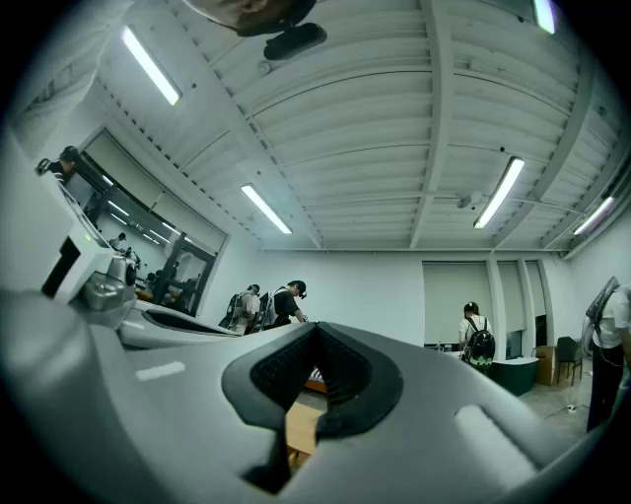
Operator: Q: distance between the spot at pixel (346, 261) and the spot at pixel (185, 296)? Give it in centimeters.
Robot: 364.7 cm
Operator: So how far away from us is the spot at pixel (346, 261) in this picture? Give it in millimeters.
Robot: 3176 mm
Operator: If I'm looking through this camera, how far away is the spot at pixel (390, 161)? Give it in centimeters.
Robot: 145.1 cm
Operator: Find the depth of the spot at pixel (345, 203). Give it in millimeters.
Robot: 2220 mm
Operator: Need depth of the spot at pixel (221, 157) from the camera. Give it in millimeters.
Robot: 1717 mm
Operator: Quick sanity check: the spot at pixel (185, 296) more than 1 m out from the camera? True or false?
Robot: True
